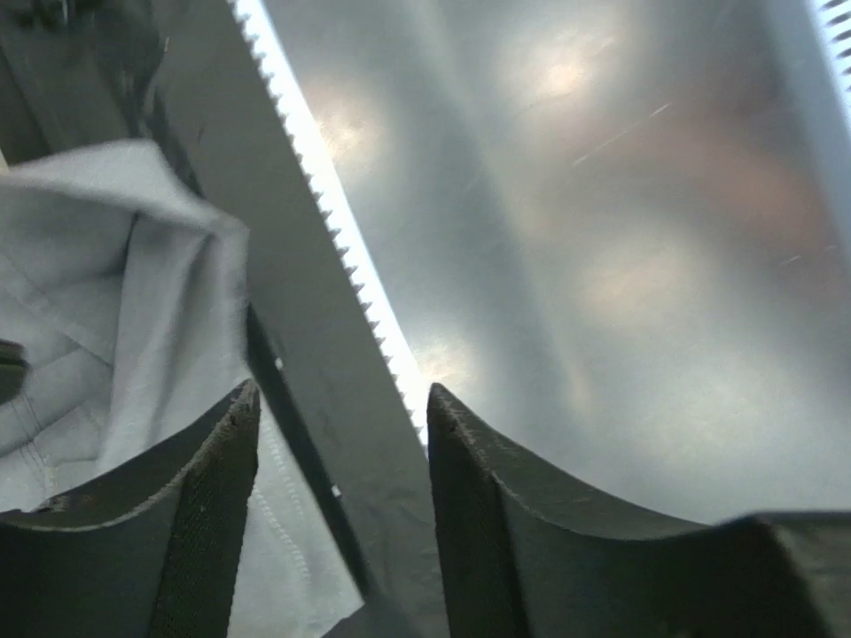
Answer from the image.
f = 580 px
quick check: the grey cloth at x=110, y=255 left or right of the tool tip Left!
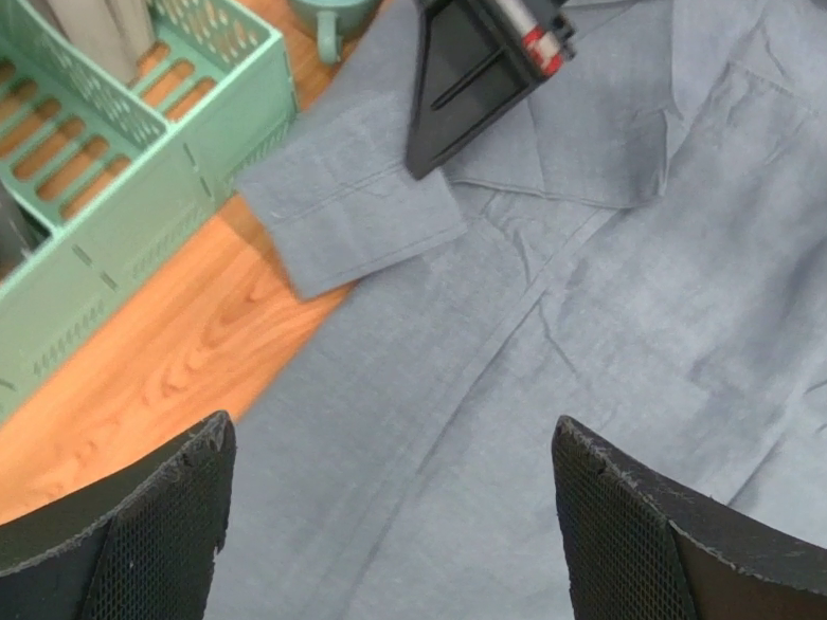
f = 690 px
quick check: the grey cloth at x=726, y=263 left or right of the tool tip Right!
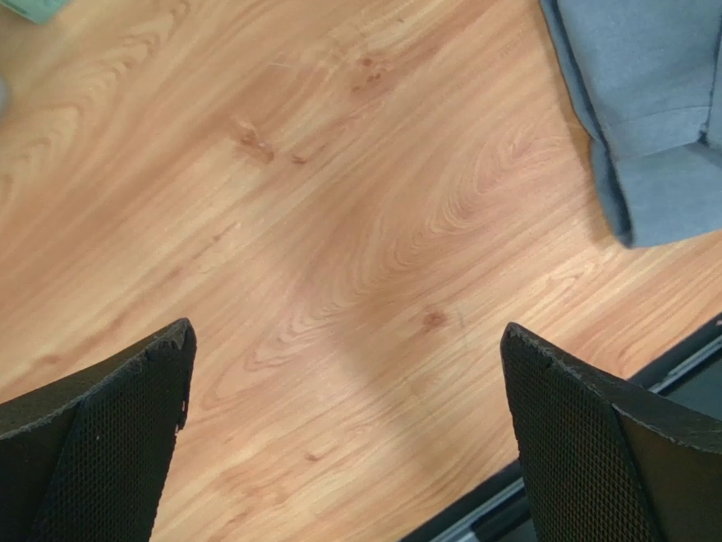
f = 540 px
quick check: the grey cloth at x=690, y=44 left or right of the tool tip Right!
